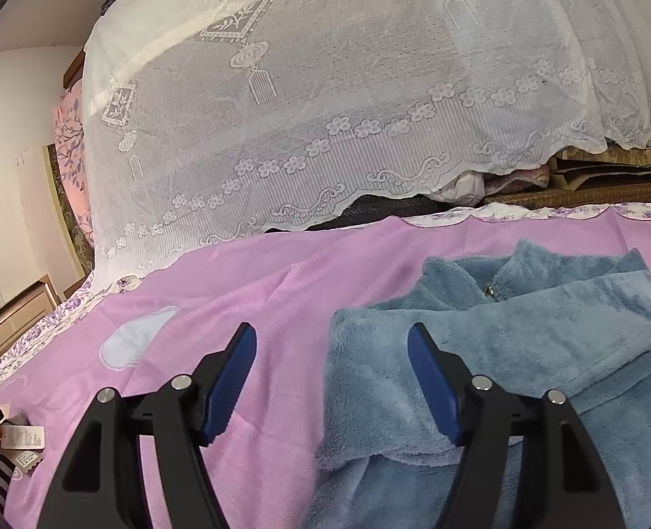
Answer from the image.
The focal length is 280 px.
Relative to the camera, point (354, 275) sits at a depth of 13.6 inches.
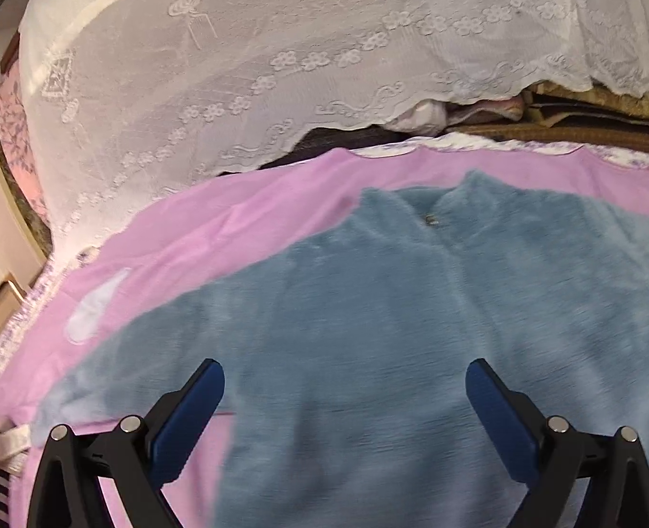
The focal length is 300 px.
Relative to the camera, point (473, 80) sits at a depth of 15.0 inches.
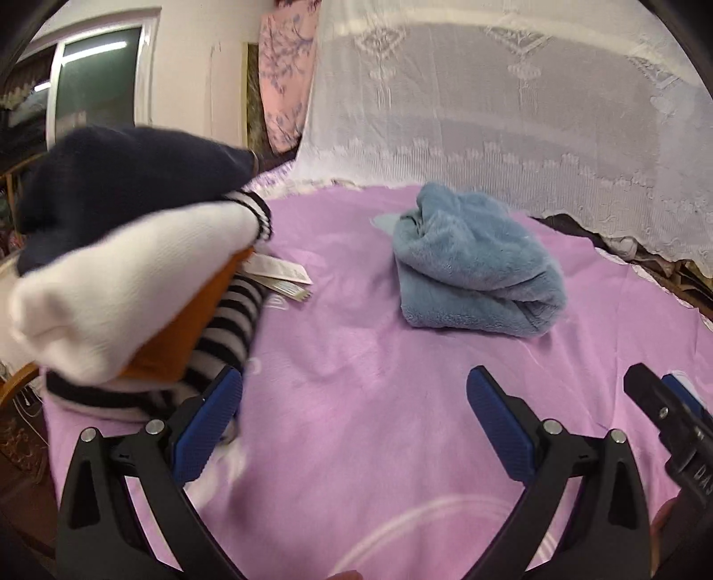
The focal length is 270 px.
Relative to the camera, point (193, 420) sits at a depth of 2.8 inches.
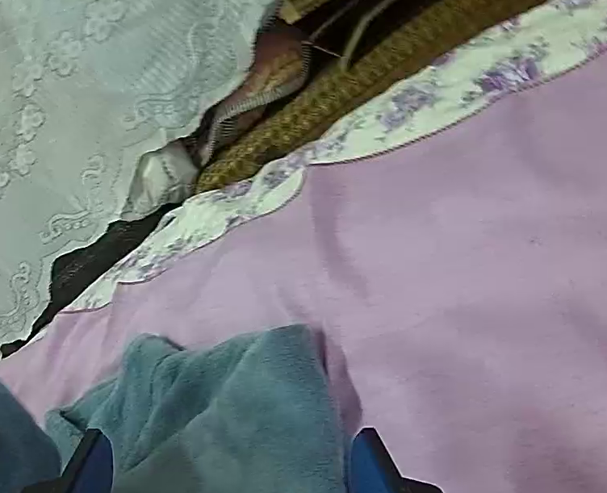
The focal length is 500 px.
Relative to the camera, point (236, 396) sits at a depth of 9.3 inches.
